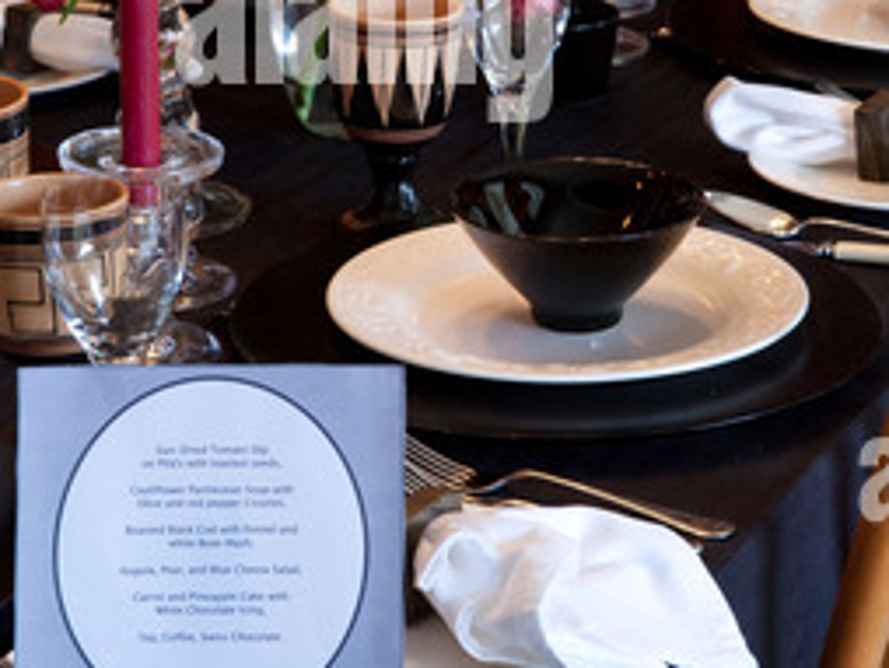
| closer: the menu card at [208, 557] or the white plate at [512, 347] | The menu card. |
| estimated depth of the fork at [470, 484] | 1.81m. |
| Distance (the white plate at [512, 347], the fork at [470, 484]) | 0.15m. |
